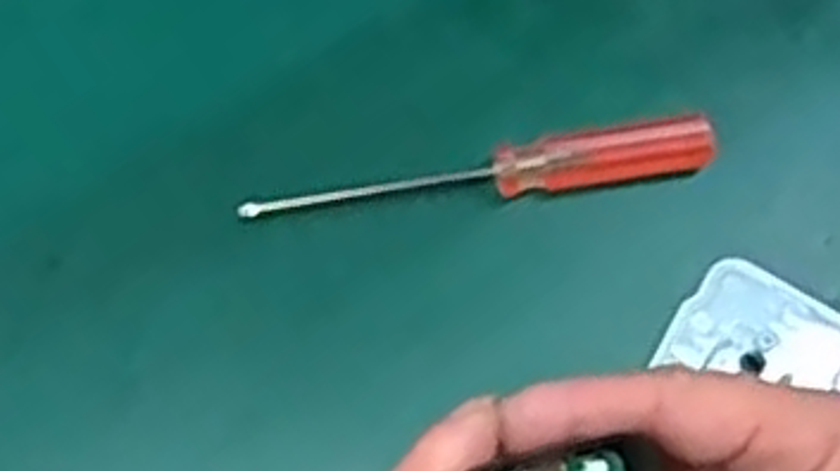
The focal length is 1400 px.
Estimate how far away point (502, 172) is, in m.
0.370
